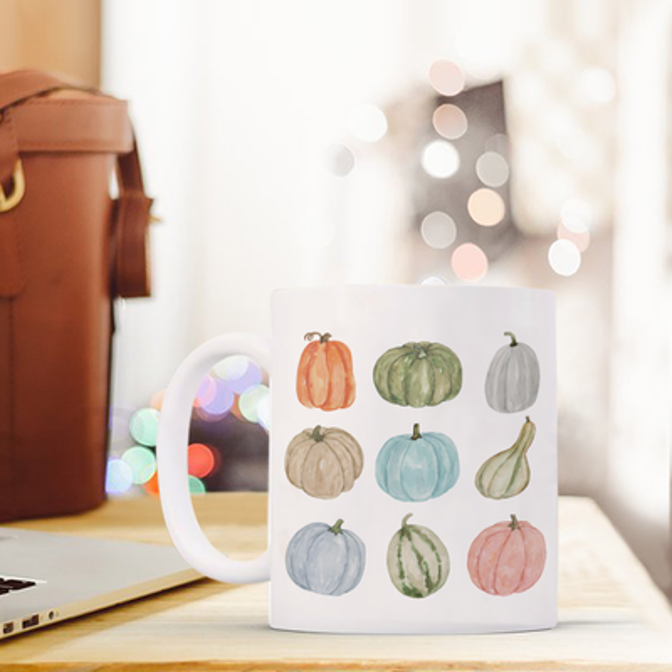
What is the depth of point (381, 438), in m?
0.688
